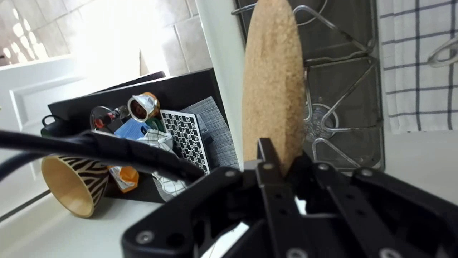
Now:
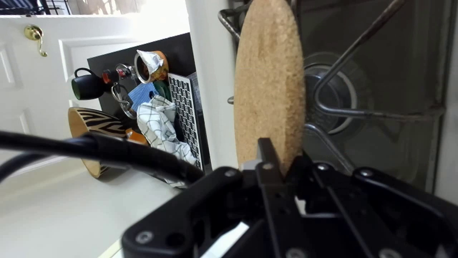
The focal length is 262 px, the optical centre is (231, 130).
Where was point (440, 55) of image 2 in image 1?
[377, 97]
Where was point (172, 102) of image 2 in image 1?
[167, 133]
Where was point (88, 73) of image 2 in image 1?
[56, 119]
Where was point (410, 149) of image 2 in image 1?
[370, 141]
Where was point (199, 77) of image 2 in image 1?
[228, 117]
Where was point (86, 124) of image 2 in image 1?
[73, 168]
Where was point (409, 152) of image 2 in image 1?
[370, 143]
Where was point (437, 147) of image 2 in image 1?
[382, 138]
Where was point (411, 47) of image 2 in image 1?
[364, 94]
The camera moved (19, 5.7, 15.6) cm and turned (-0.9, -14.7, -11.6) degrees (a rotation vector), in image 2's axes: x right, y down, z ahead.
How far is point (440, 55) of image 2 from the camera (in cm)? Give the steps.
Match in image 1: (377, 97)
Lens distortion: small
With the camera's turn undone = (377, 97) rotated by (0.9, 14.7, 11.6) degrees = (488, 130)
Shift in y = 130 - 55 = 75 px
Pixels from centre = 130 - 130 = 0 px
Depth = (focal length * move down - pixels from centre * move ahead) / shift = (262 * 5.7 - 0 * 15.6) / 75 = (1493.4 - 0) / 75 = 1493.4 / 75 = 19.9 cm
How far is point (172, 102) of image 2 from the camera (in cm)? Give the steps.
Match in image 1: (167, 133)
Lens distortion: small
With the camera's turn undone = (167, 133) rotated by (0.9, 14.7, 11.6) degrees = (236, 123)
Shift in x = 236 - 172 = 64 px
Pixels from centre = 236 - 231 = 5 px
Depth = (focal length * move right - pixels from centre * move ahead) / shift = (262 * 19 - 5 * 15.6) / 64 = (4978 - 78) / 64 = 4900 / 64 = 76.6 cm
